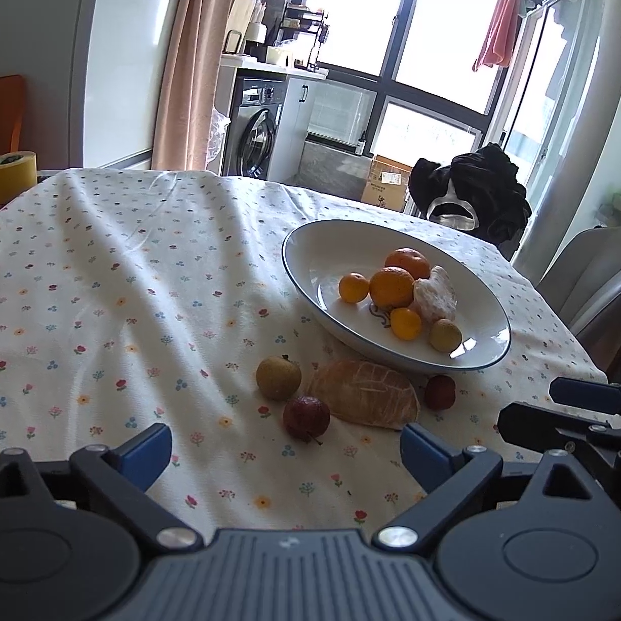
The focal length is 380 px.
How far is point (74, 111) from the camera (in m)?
0.715
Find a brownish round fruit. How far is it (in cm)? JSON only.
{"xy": [439, 392], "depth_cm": 24.1}
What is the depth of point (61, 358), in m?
0.209
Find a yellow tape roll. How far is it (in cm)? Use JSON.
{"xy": [8, 175], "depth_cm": 34.4}
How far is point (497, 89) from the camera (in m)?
1.917
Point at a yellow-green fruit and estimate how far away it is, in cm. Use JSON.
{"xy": [279, 378], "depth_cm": 21.9}
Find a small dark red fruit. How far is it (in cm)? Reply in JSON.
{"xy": [307, 417], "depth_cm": 19.9}
